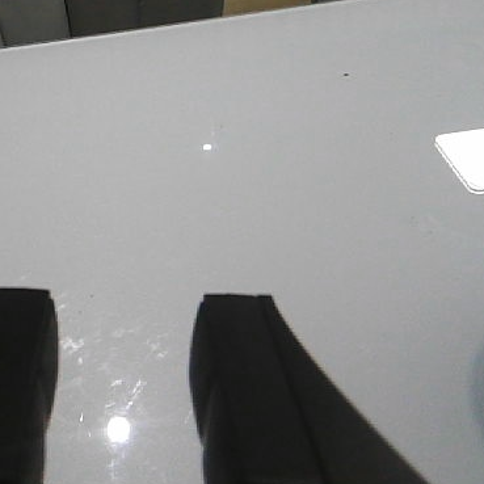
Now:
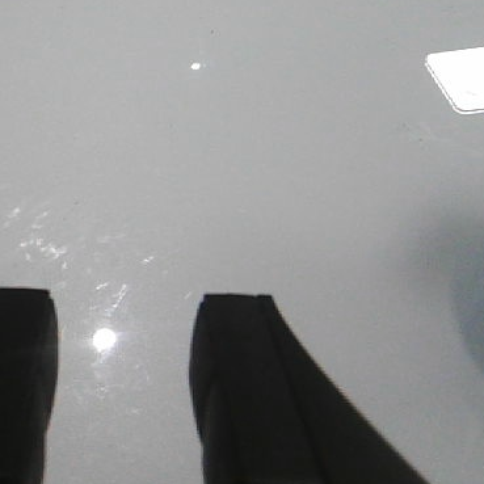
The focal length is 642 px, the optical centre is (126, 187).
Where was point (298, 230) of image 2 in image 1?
[312, 324]
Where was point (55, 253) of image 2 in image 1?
[72, 347]
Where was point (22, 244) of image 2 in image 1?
hidden
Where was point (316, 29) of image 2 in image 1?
[323, 123]
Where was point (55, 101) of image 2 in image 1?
[71, 194]
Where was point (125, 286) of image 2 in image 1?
[140, 382]
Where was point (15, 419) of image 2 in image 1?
on the gripper
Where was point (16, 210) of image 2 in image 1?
hidden
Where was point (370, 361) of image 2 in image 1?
hidden
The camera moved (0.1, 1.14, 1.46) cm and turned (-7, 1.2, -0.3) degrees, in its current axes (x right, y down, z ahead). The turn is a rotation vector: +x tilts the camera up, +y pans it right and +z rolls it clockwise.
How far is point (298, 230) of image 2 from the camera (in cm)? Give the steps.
Same point in image 1: (312, 324)
Lens distortion: small
Without the rotation = (312, 324) rotated by (7, -1.2, 0.3) degrees = (294, 244)
Disparity in y = 244 - 230 = 14 px
Pixels from centre = 244 - 187 = 57 px
Depth = (focal length · move down - pixels from centre · move ahead) / disparity = (642 · 1.14 - 57 · 1.46) / 14 = (731.88 - 83.22) / 14 = 648.66 / 14 = 46.3 cm
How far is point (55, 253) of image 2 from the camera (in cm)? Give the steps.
Same point in image 1: (72, 347)
Lens distortion: small
Without the rotation = (72, 347) rotated by (7, -1.2, 0.3) degrees = (59, 266)
Disparity in y = 266 - 253 = 13 px
Pixels from centre = 266 - 187 = 79 px
Depth = (focal length · move down - pixels from centre · move ahead) / disparity = (642 · 1.14 - 79 · 1.46) / 13 = (731.88 - 115.34) / 13 = 616.54 / 13 = 47.4 cm
